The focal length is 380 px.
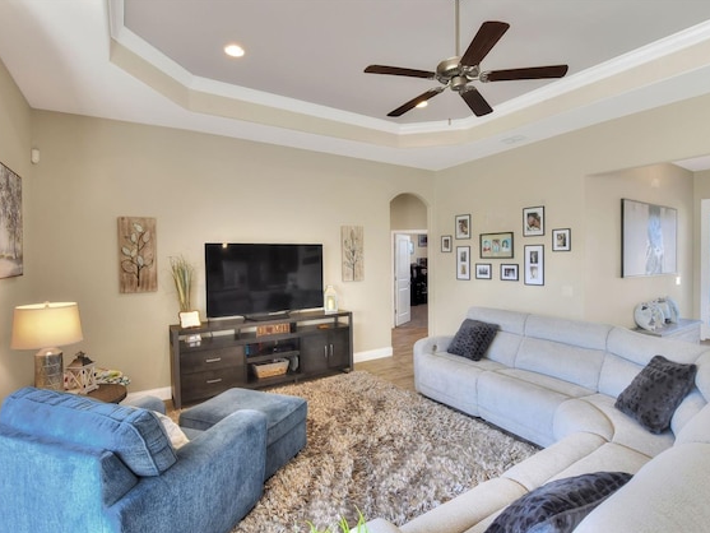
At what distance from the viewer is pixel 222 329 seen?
164 inches

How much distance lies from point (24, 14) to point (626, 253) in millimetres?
5750

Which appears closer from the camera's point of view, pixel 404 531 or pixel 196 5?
pixel 404 531

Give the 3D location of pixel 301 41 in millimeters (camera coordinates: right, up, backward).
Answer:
(-411, 1755, -2992)

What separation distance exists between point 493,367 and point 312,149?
343 centimetres

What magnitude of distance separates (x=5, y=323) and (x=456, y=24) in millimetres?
3706

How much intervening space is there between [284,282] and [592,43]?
12.6 feet

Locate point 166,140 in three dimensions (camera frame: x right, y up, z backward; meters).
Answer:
(-2.00, 1.34, -4.18)

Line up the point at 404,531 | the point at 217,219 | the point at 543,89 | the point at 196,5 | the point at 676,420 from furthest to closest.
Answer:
the point at 217,219
the point at 543,89
the point at 196,5
the point at 676,420
the point at 404,531

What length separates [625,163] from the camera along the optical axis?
12.1ft

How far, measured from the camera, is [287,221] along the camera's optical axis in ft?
16.2

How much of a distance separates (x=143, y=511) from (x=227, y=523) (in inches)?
25.3

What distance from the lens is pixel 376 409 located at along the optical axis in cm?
364

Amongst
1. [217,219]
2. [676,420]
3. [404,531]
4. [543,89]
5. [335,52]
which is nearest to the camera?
[404,531]

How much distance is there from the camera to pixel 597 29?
2.76 metres

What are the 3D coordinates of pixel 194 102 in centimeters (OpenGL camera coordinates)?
(-153, 157, -373)

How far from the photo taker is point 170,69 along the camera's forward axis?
3.40 metres

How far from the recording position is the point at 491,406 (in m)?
3.17

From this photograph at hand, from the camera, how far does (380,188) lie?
5.64 meters

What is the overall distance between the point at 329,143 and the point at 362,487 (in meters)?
3.73

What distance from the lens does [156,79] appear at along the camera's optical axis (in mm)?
3272

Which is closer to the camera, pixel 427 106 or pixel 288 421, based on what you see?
pixel 288 421

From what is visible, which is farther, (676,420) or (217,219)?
(217,219)
